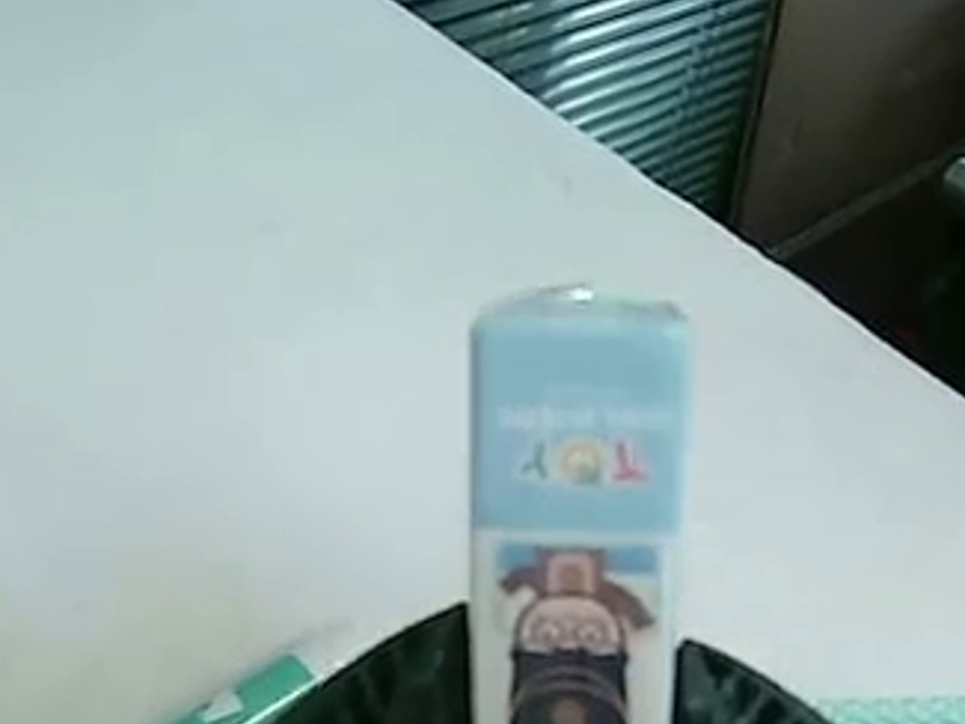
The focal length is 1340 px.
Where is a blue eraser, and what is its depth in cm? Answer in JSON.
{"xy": [580, 455], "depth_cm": 12.0}
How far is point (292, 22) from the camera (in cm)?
60.5
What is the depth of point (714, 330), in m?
0.504
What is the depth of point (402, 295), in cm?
48.8
